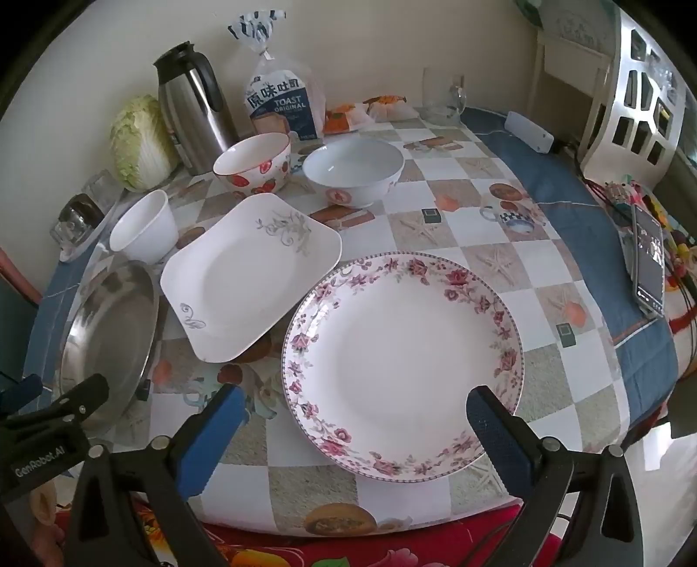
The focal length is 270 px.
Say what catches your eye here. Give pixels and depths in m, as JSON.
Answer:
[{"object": "counter", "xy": [475, 205], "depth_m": 0.291}]

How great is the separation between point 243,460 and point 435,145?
0.49 m

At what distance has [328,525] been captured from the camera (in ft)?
0.48

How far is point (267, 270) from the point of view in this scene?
0.26 meters

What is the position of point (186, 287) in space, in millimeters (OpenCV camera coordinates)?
(-180, -22, 249)

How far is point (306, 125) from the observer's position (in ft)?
1.26

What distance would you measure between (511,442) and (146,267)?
36.4 centimetres

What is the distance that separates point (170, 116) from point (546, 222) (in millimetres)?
625

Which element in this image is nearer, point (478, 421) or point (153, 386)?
point (478, 421)

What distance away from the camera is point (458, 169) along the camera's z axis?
33.0cm

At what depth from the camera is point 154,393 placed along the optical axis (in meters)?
0.21

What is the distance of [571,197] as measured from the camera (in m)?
0.30

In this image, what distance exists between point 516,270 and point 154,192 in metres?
0.49

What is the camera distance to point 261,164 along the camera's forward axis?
27.2 centimetres

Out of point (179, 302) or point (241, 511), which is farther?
point (179, 302)

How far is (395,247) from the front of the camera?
0.27 m

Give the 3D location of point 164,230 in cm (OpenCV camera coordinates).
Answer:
(-25.1, -10.2, 27.9)

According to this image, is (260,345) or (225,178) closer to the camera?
(260,345)
